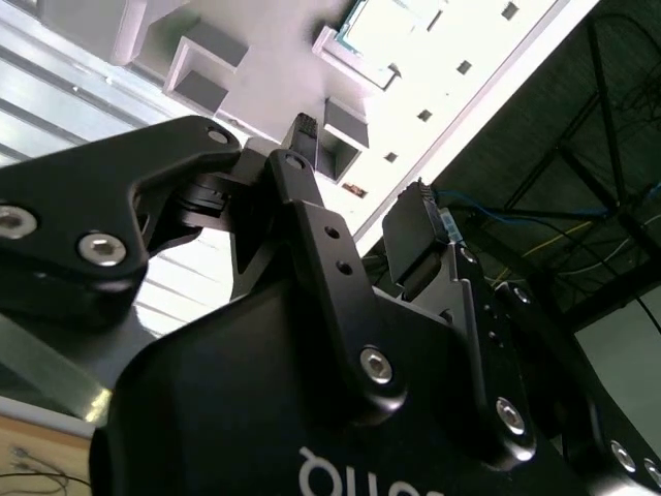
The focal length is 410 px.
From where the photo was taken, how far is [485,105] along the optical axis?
288 mm

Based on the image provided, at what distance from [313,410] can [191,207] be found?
6.3 centimetres

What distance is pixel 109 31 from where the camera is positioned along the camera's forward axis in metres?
0.13

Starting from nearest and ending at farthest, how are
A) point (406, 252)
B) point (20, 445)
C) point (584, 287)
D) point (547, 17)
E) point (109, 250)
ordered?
1. point (109, 250)
2. point (406, 252)
3. point (547, 17)
4. point (20, 445)
5. point (584, 287)

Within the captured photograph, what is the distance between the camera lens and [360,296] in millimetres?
81

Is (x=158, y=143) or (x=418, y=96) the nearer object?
(x=158, y=143)

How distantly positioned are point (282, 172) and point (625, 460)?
10.2 centimetres

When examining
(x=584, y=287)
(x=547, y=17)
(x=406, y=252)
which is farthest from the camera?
(x=584, y=287)

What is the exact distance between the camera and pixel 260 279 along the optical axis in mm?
101

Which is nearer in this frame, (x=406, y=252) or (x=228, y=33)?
(x=406, y=252)

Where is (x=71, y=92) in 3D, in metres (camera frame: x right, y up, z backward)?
(-0.183, 0.110, -0.289)

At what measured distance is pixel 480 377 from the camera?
0.259ft

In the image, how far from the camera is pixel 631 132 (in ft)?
3.81

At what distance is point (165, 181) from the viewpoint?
0.09 m

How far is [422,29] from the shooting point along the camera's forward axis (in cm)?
24.6

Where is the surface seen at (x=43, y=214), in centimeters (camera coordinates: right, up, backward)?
(-4.5, 0.5, -6.4)

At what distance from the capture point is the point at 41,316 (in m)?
0.06

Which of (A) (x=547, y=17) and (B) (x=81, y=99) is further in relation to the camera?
(B) (x=81, y=99)

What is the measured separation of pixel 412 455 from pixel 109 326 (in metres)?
0.05

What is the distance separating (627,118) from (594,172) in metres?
0.17

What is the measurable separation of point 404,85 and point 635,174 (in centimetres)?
131.7

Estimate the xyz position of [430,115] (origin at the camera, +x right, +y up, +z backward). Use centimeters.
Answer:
(7.3, 9.5, -29.5)

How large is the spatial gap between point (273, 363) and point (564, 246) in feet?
5.16
